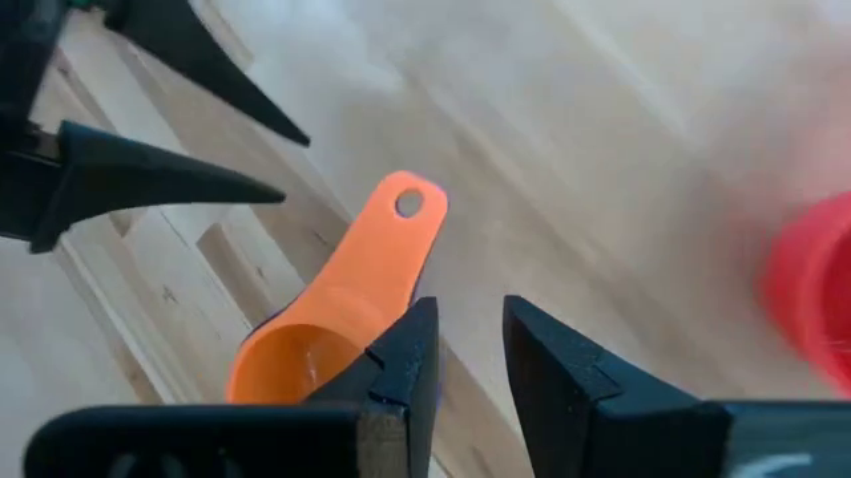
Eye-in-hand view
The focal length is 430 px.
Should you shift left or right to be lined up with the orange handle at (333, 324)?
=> Left, as far as I can tell.
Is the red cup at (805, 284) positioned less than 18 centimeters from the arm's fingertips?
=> Yes.
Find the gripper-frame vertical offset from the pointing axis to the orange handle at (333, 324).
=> Go 2.9 centimeters down.
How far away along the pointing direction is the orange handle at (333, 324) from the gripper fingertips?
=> 4.1 centimeters in the pointing direction.
